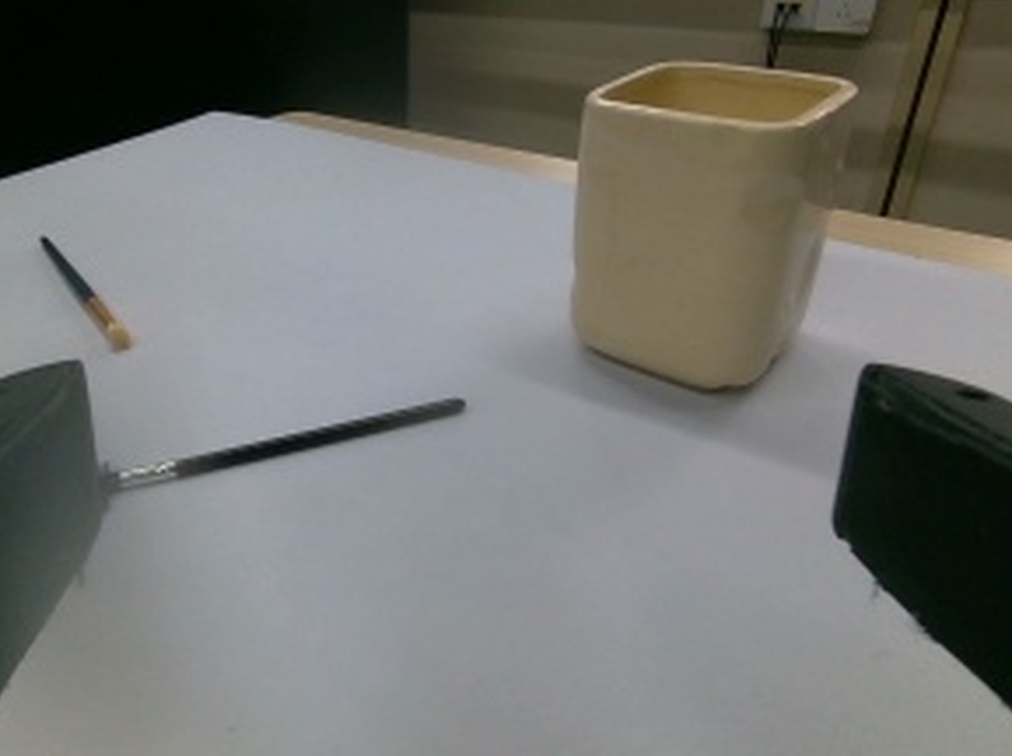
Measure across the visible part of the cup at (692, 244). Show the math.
Actual size ≈ 13.4 cm
Endpoints: (667, 377), (727, 65)
Size in the image = √((727 − 667)² + (377 − 65)²) = 318 px
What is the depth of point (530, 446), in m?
0.286
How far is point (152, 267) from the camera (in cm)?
44.1
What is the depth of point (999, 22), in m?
1.169
